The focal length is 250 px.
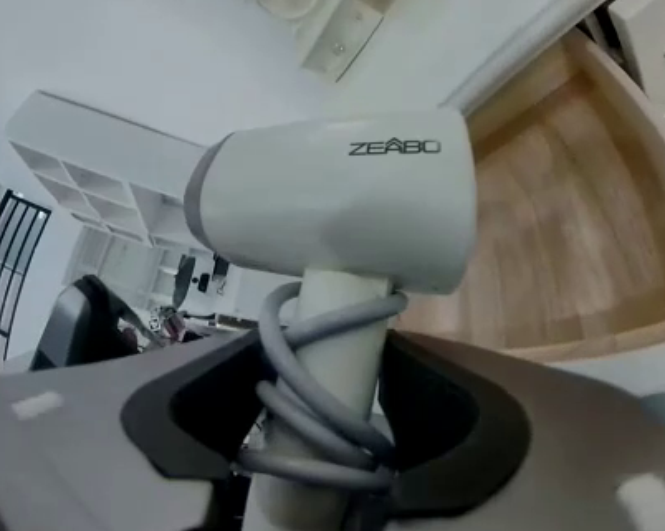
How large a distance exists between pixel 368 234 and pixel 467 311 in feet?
0.815

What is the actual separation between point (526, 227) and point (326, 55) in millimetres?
420

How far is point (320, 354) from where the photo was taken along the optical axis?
8.9 cm

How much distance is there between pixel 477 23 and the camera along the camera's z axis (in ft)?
0.459

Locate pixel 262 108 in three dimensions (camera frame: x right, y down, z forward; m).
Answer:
(-0.221, -0.481, 0.655)

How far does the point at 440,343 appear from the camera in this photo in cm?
9.7

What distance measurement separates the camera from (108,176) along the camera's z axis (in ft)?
2.170

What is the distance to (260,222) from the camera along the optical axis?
9.0 centimetres

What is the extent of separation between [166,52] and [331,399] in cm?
84.3

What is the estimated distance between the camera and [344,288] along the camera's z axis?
0.092 m

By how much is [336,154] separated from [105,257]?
3.703 meters

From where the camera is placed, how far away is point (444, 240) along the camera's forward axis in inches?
3.01

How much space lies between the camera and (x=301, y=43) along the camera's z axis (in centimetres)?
38.3

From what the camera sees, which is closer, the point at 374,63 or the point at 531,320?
the point at 531,320

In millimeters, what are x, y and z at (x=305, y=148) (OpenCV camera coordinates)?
(-10, -43, 84)

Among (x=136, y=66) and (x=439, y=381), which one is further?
(x=136, y=66)

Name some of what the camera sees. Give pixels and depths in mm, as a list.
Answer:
- hair dryer [338, 207]: 80 mm

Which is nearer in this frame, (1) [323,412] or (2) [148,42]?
(1) [323,412]
